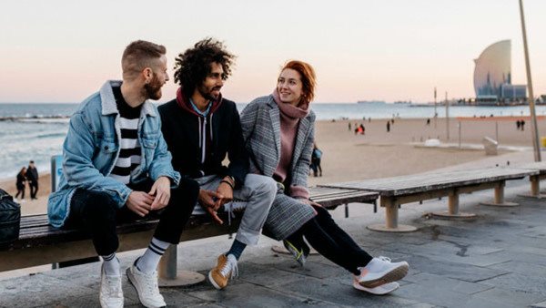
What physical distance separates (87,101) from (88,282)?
1501mm

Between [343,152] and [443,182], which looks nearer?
[443,182]

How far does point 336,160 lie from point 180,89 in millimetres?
26386

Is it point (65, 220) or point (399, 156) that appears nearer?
point (65, 220)

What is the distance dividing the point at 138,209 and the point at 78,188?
0.33 metres

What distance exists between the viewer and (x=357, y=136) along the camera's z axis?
183 feet

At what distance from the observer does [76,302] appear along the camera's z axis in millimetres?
3895

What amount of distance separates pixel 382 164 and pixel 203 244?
851 inches

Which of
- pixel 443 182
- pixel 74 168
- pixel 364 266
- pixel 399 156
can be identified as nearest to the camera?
pixel 74 168

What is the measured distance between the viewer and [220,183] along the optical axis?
4137 mm

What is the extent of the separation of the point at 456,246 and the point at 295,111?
2.16 metres

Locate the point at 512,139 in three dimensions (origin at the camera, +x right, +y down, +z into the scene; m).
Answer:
(15.28, -0.90, 41.19)

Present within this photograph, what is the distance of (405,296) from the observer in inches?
157

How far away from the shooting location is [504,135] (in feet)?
155

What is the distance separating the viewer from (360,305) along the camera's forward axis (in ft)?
12.5

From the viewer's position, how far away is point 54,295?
4059mm

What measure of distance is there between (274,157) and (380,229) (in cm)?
240

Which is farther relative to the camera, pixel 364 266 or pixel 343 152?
pixel 343 152

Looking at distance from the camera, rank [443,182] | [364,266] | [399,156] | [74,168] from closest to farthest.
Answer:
[74,168] < [364,266] < [443,182] < [399,156]

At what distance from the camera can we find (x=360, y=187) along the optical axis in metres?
6.04

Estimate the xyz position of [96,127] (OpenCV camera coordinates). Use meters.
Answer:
(-0.95, -0.14, 3.47)

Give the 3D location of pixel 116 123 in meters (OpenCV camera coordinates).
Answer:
(-0.85, -0.17, 3.52)

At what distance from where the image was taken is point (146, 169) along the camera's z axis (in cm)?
372
